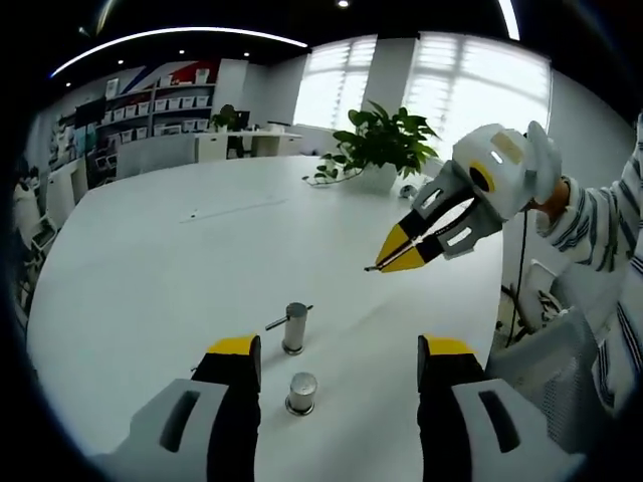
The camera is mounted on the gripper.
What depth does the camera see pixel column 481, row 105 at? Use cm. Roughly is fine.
148 centimetres.
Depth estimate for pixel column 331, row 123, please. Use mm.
3022 millimetres.
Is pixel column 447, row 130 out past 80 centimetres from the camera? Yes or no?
Yes.
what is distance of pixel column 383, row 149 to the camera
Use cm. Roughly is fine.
69 centimetres.
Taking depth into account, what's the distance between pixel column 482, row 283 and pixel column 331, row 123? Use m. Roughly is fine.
3.36 metres.
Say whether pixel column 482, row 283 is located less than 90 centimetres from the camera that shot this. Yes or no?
Yes.
